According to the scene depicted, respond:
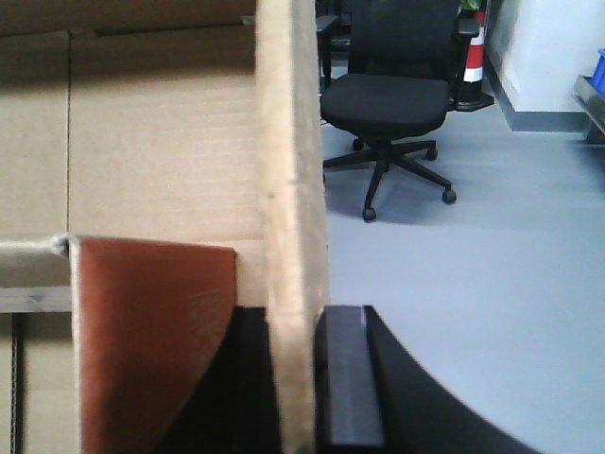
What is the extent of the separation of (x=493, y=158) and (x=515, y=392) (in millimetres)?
1065

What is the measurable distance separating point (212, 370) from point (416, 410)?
0.124 ft

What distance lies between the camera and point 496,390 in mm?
1214

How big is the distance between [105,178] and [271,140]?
22.8 centimetres

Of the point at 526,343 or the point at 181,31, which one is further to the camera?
the point at 526,343

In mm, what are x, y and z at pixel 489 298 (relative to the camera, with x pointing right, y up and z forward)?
(566, -260, 1418)

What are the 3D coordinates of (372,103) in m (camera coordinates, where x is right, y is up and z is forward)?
(0.237, 0.364, 1.559)

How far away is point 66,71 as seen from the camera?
1.015 feet

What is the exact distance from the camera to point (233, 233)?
0.28 metres

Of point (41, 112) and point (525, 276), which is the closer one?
point (41, 112)

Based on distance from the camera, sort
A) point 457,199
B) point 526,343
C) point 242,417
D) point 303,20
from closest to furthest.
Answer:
point 242,417, point 303,20, point 526,343, point 457,199

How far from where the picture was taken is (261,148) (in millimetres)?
104

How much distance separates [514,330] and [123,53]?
133.3 cm

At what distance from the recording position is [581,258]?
1.52 metres

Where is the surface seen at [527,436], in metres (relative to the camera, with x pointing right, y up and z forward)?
(0.546, -0.543, 1.136)

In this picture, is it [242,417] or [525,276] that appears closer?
[242,417]

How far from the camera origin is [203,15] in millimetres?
289

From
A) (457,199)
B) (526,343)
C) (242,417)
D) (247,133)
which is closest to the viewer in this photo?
(242,417)

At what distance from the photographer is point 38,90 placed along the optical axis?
310mm

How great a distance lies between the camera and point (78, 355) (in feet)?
0.43

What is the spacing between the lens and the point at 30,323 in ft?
0.93

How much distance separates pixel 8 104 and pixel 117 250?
22.7 cm

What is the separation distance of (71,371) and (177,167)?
135 millimetres
